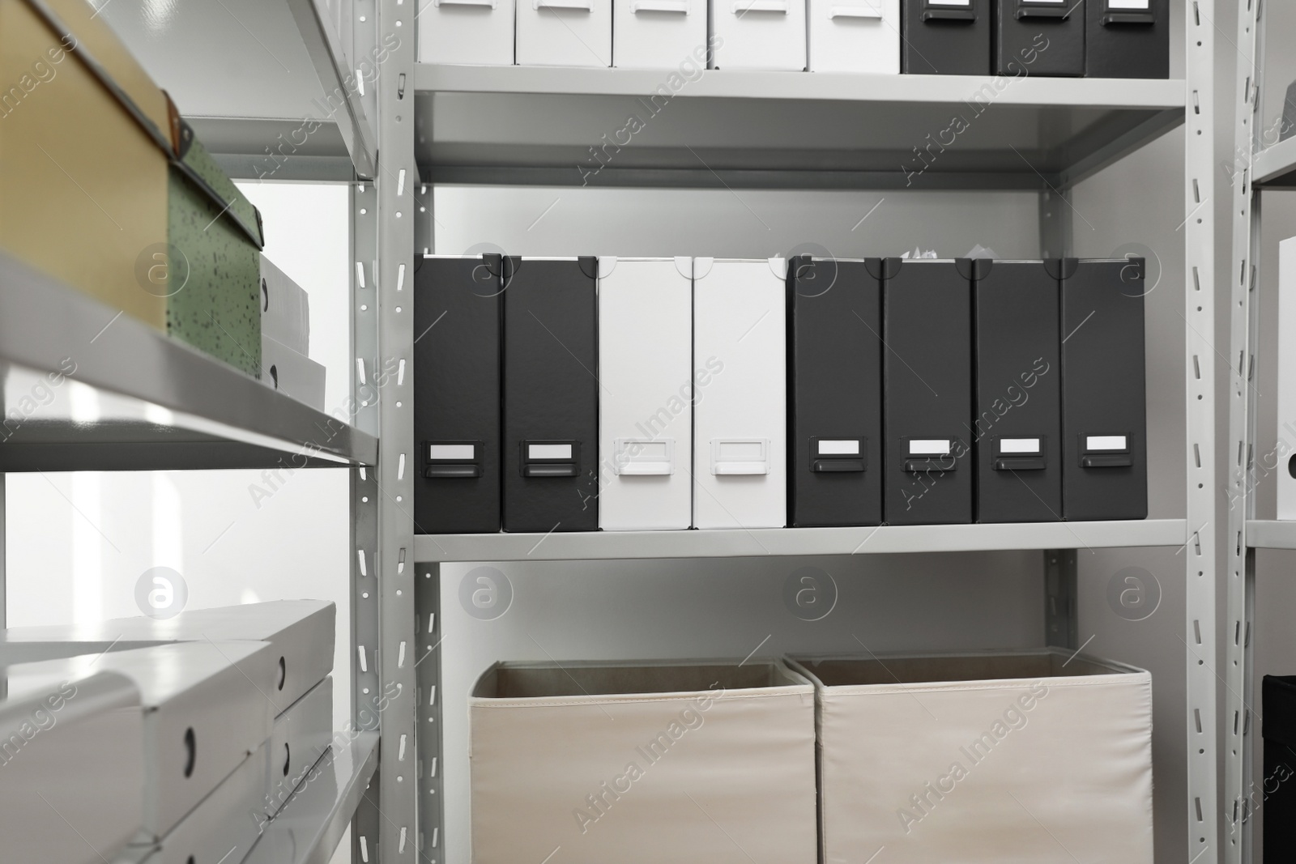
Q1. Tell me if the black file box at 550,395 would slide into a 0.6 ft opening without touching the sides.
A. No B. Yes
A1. B.

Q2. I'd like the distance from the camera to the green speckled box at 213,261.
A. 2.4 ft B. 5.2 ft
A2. A.

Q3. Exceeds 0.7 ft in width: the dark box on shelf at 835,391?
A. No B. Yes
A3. A.

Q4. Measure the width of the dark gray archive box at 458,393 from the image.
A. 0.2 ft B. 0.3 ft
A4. B.

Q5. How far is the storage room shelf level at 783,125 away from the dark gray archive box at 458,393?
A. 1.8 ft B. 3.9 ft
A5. A.

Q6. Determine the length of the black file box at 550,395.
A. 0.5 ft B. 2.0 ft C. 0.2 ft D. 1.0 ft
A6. D.

